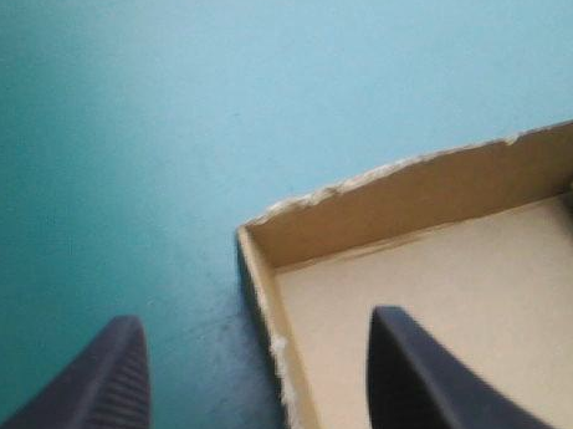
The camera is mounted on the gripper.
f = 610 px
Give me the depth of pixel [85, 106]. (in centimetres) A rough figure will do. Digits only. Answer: 42
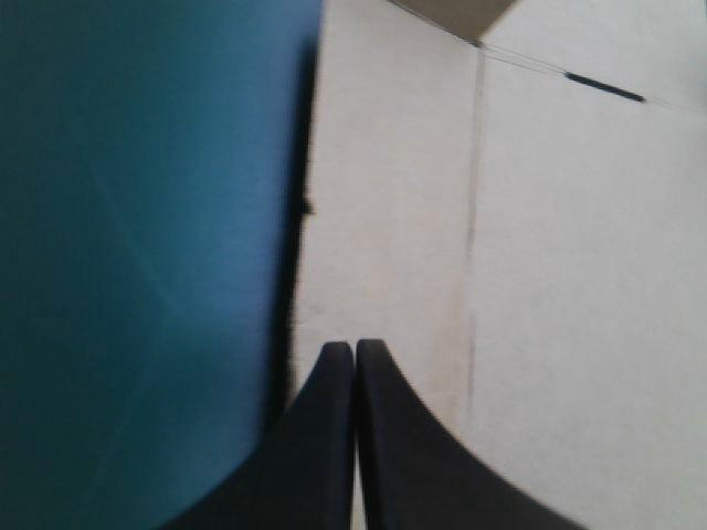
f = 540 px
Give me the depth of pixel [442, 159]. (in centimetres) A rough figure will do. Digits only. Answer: 30
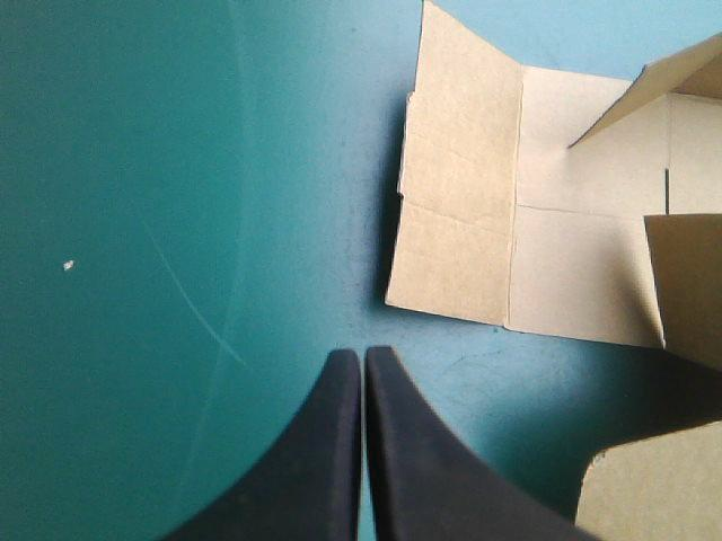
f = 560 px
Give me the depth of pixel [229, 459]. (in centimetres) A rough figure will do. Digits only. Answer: 32
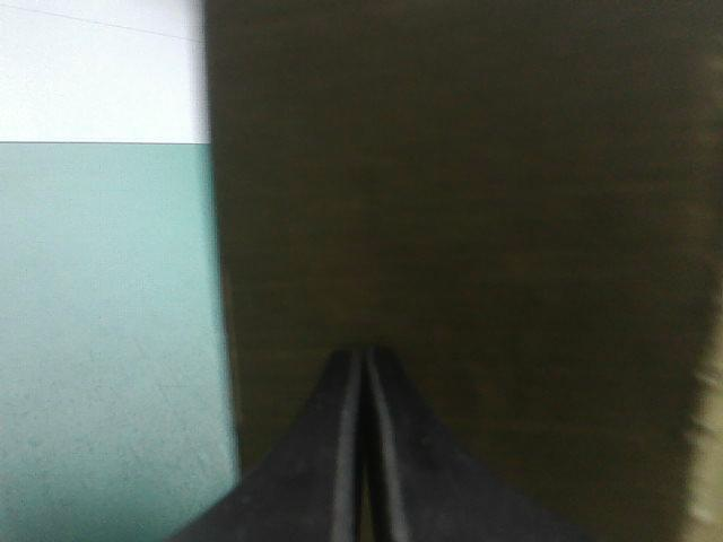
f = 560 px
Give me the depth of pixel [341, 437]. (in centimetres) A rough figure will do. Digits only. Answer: 8
